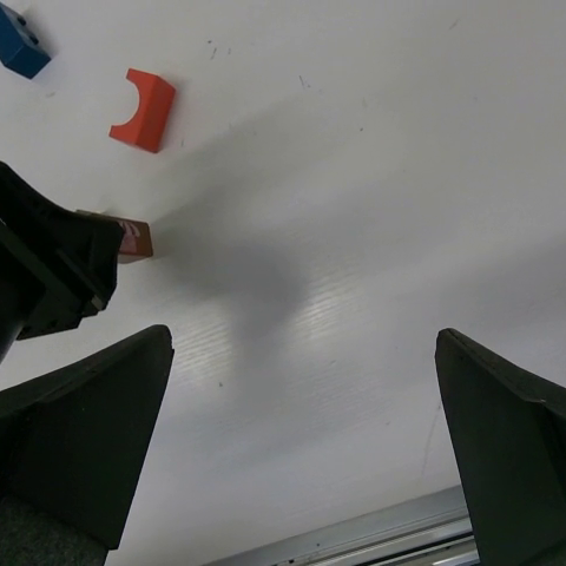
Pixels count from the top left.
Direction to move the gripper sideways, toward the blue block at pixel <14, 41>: left.
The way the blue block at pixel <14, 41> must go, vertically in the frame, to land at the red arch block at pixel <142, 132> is down.
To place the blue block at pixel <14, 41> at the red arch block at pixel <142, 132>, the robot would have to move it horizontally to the right in the image.
